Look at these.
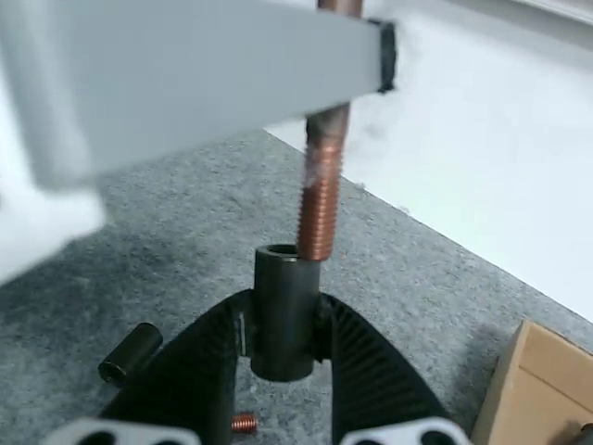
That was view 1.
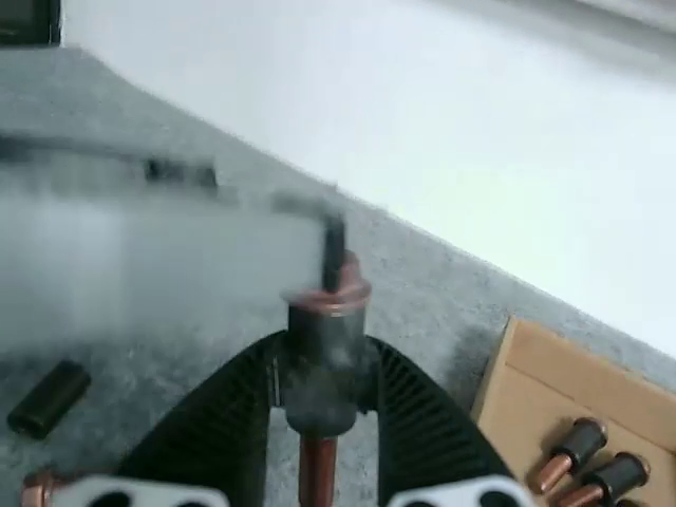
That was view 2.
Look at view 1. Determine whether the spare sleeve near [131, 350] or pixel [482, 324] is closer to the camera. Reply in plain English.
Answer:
Closer: the spare sleeve near [131, 350]
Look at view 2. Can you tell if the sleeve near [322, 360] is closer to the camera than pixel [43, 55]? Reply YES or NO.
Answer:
YES
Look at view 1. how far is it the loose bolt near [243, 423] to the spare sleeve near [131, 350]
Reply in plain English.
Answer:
Just about 73 millimeters.
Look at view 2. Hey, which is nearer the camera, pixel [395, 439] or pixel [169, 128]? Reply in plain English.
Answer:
I'd say pixel [395, 439].
